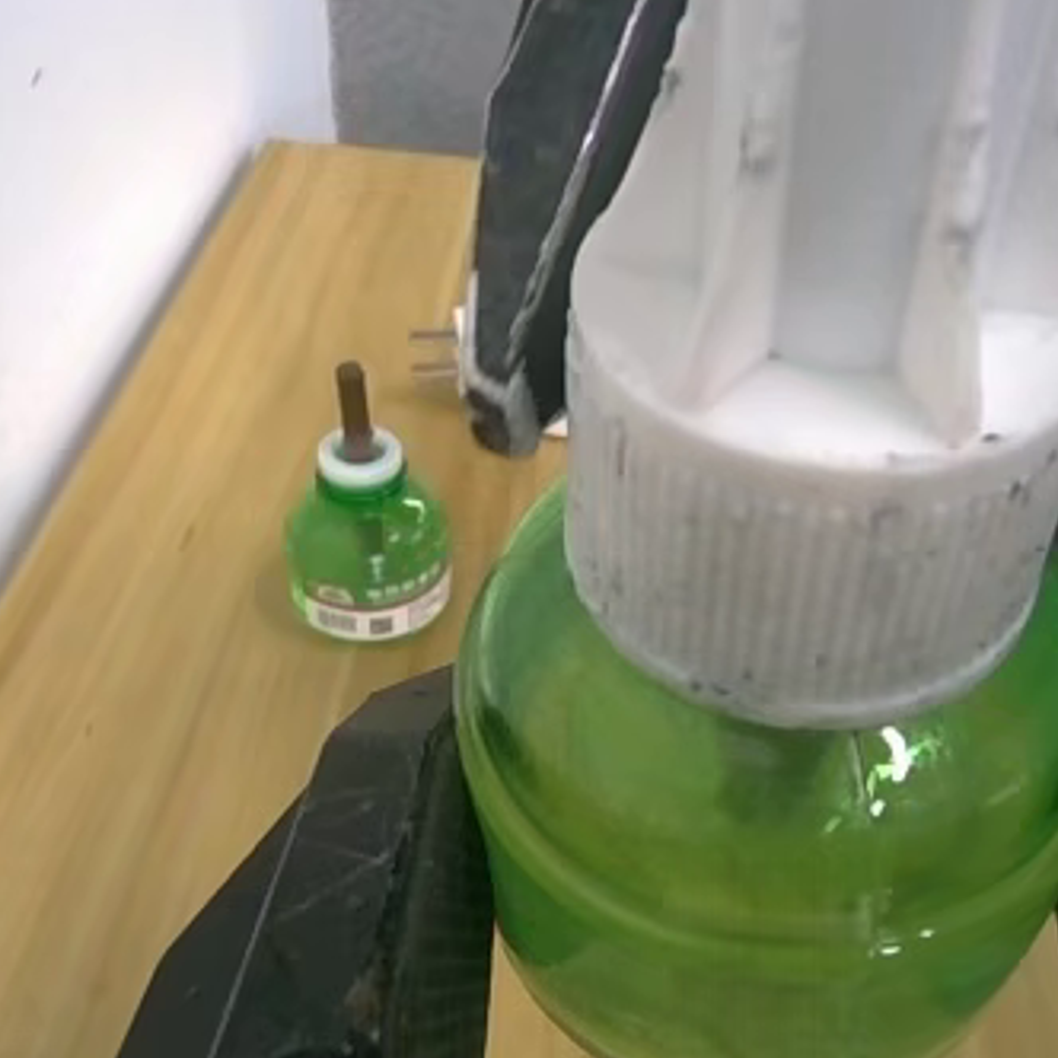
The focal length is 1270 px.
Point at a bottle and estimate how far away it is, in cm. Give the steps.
Pixel: (368, 536)
Opposite edges: (297, 507), (428, 497)
Apparent size = sqrt((428 - 297)^2 + (507 - 497)^2) = 131 px
True size: about 3.4 cm
Distance from the camera = focal length * true size / apparent size = 1270 * 3.4 / 131 = 33.0 cm
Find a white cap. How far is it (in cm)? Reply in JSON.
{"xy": [842, 313], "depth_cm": 5.7}
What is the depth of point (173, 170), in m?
0.48
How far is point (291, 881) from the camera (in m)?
0.07
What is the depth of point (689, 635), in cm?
6.2
